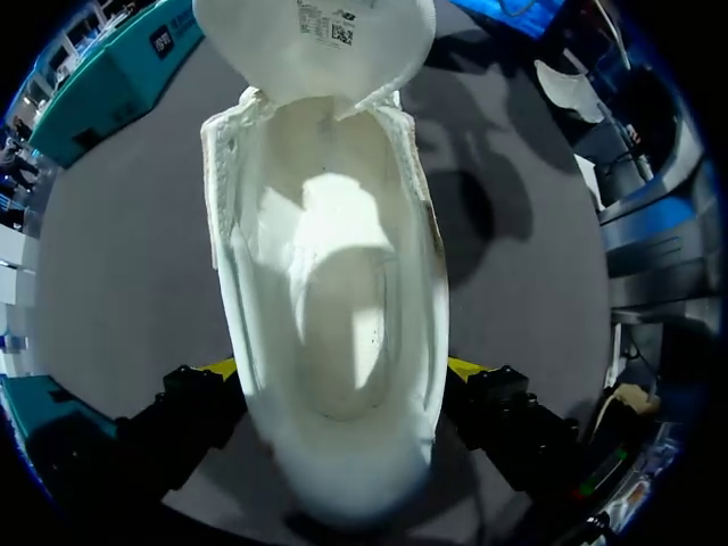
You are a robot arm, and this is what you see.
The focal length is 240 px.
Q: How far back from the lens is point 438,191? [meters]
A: I'd say 0.180 meters.
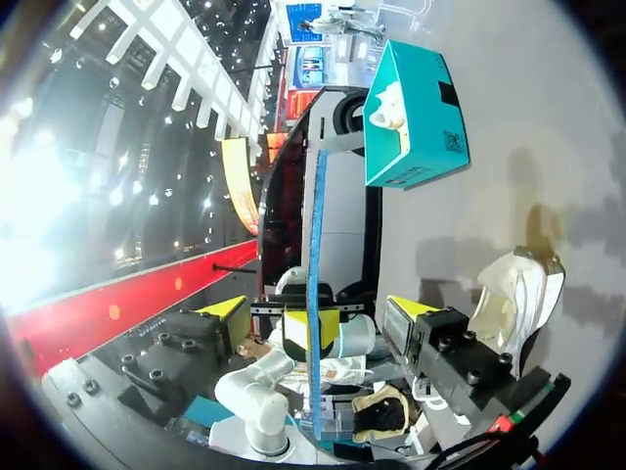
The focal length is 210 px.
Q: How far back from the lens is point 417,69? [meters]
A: I'd say 0.304 meters.
